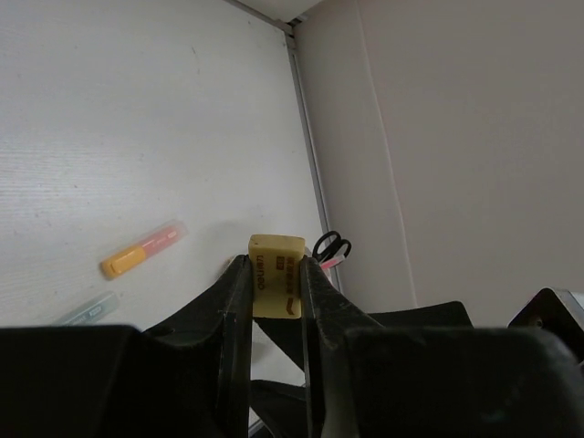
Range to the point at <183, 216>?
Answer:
49.3 centimetres
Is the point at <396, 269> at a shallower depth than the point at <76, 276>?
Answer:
no
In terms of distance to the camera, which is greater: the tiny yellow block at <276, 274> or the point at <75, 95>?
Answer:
the point at <75, 95>
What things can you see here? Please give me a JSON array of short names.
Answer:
["yellow block with dark lettering", "black gripper fingers", "black-handled scissors", "pink and orange tube-shaped item", "clear bluish tube-shaped item", "white tabletop", "pale wall or panel"]
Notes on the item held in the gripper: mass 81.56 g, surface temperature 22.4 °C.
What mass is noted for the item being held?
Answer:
81.56 g
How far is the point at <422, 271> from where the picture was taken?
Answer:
71.7 centimetres
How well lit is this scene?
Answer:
Rather dim
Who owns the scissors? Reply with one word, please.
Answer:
Unknown
